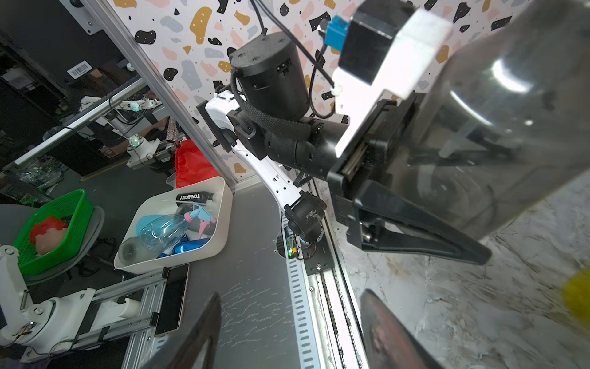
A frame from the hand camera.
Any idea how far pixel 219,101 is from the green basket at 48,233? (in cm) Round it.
about 110 centimetres

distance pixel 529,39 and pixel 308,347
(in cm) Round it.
about 50 centimetres

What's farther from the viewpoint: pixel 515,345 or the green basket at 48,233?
the green basket at 48,233

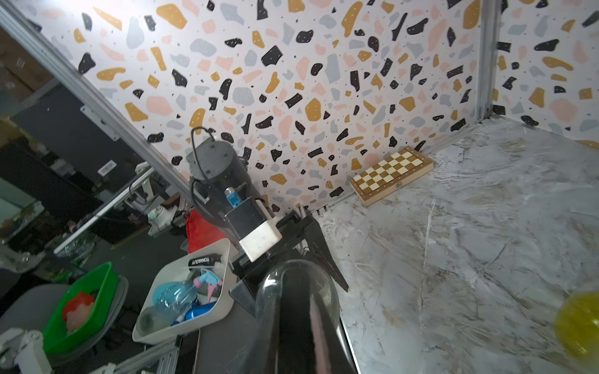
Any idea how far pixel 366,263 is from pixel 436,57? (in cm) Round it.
about 62 centimetres

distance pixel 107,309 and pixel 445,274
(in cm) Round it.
about 143 centimetres

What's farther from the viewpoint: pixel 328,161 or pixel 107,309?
pixel 107,309

